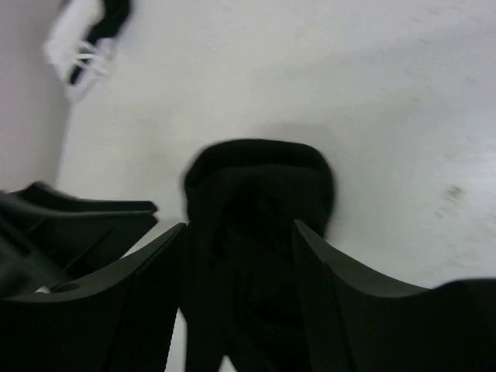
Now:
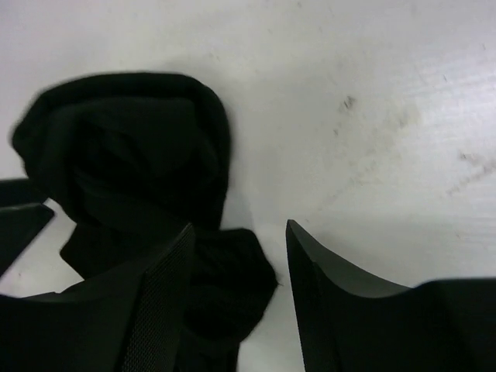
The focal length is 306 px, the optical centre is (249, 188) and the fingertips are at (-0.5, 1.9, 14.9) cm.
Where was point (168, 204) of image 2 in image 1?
[284, 252]
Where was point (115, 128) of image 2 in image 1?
[268, 191]
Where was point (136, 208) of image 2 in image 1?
[264, 253]
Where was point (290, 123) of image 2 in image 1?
[394, 198]
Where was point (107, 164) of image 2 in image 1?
[251, 214]
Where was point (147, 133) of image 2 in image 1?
[288, 196]
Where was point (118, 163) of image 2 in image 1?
[259, 215]
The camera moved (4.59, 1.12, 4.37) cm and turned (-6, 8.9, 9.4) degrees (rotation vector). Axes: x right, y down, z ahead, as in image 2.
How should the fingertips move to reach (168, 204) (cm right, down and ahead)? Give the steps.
Same point in image 1: (284, 252)
Lens distortion: small
Corrected for the turn = (284, 252) rotated by (6, -8.9, -9.4) degrees = (243, 216)
Disparity in x = 243 − 168 = 75 px
Pixels from centre = 243 − 249 = -6 px
Depth = (focal length × move right − pixels from centre × move ahead) ÷ disparity = (306 × 4.59 − (-6) × 4.37) ÷ 75 = (1404.54 − (-26.22)) ÷ 75 = 1430.76 ÷ 75 = 19.1 cm
Right of the camera = (x − centre x) × depth ÷ focal length = (168 − 249) × 19.1 ÷ 306 = -5.1 cm
Down from the camera = (y − centre y) × depth ÷ focal length = (204 − 188) × 19.1 ÷ 306 = 1.0 cm
Offset = (right, down, depth) − fingertips = (-5.1, 1.0, 19.1) − (-0.5, 1.9, 14.9) = (-4.6, -0.9, 4.2) cm
Is that point where the fingertips would close? no
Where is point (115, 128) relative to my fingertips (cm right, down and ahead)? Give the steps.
Same point in image 1: (268, 191)
Lens distortion: small
Corrected for the turn = (268, 191) rotated by (6, -8.9, -9.4) degrees = (218, 160)
Disparity in x = 218 − 115 = 103 px
Pixels from centre = 218 − 249 = -31 px
Depth = (focal length × move right − pixels from centre × move ahead) ÷ disparity = (306 × 4.59 − (-31) × 4.37) ÷ 103 = (1404.54 − (-135.47)) ÷ 103 = 1540.01 ÷ 103 = 15.0 cm
Right of the camera = (x − centre x) × depth ÷ focal length = (115 − 249) × 15.0 ÷ 306 = -6.6 cm
Down from the camera = (y − centre y) × depth ÷ focal length = (128 − 188) × 15.0 ÷ 306 = -2.9 cm
Offset = (right, down, depth) − fingertips = (-6.6, -2.9, 15.0) − (-0.5, 1.9, 14.9) = (-6.1, -4.8, 0.1) cm
Is that point where the fingertips would close? no
